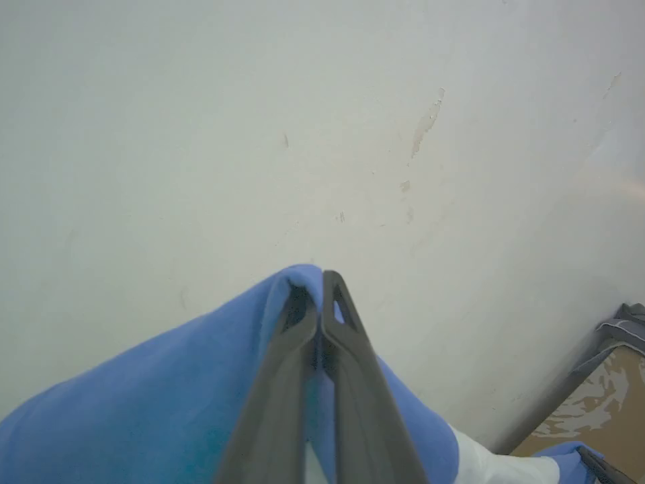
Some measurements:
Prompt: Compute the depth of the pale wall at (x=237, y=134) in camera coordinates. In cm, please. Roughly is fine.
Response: The pale wall at (x=237, y=134) sits about 34 cm away.

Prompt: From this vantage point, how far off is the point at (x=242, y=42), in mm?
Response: Around 306 mm.

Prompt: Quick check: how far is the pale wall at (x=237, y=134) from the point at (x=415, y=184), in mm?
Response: Around 255 mm, point to point.

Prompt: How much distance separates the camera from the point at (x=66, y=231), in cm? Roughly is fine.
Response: That's 31 cm.

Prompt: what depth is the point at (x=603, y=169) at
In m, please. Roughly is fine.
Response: It's about 0.66 m away.

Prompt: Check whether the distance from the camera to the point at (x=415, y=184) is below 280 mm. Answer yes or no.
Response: No

